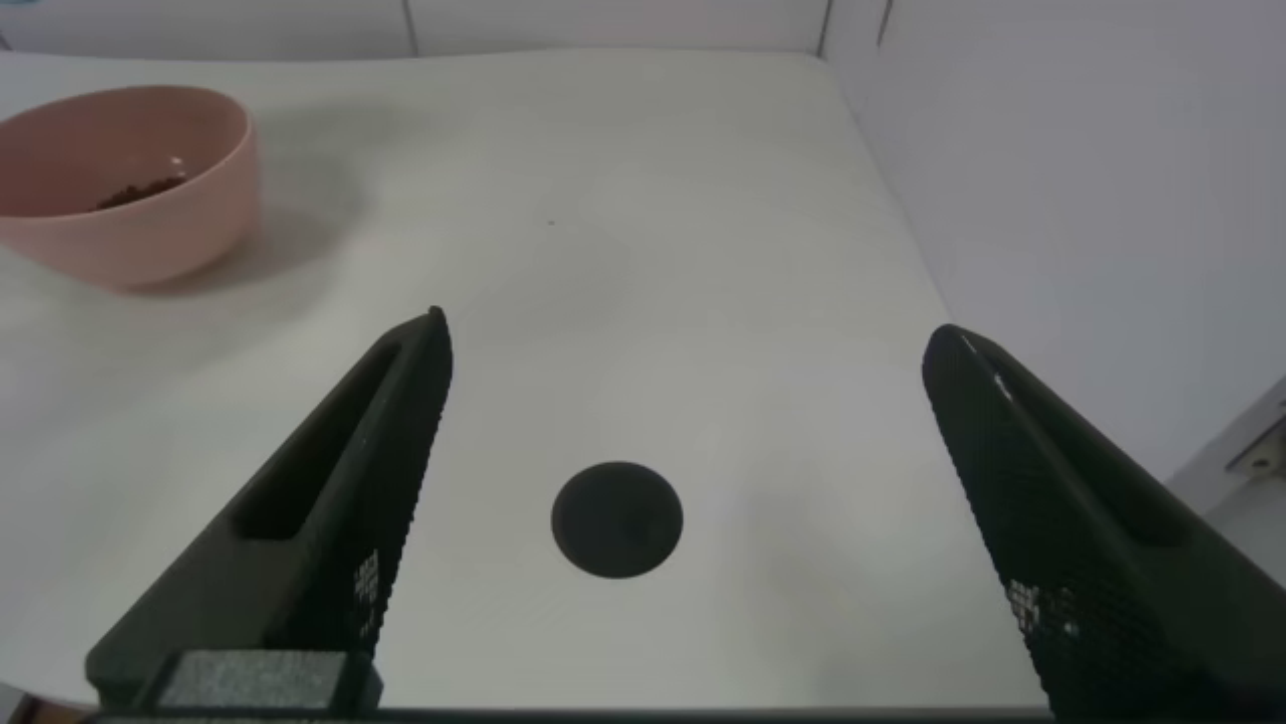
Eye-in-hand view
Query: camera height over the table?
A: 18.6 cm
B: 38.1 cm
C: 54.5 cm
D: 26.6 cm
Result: D
